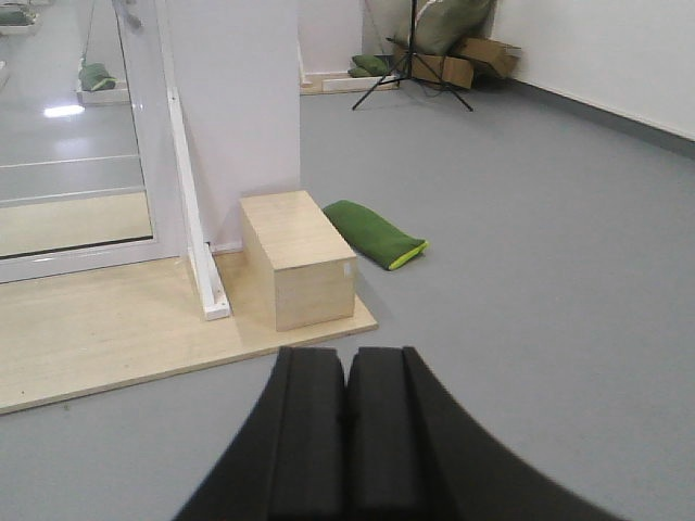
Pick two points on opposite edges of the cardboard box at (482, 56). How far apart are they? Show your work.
Physical size ≈ 22.7 cm
Opposite edges: (479, 71), (487, 40)
Size in pixels = √((487 - 479)² + (71 - 40)²) = 32 px
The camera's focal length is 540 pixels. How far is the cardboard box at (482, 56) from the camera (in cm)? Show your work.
Depth = focal length · physical size / size in pixels = 540 · 22.7 / 32 = 383.1 cm
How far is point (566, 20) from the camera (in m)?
3.518
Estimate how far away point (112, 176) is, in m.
1.666
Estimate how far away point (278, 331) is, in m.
1.501
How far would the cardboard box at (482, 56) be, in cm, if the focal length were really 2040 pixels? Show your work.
Depth = focal length · physical size / size in pixels = 2040 · 22.7 / 32 = 1447.1 cm
